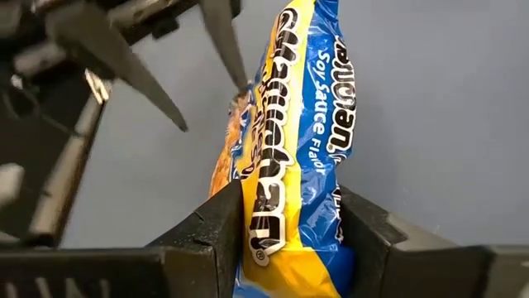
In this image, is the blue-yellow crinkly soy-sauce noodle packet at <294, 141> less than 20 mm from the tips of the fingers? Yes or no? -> no
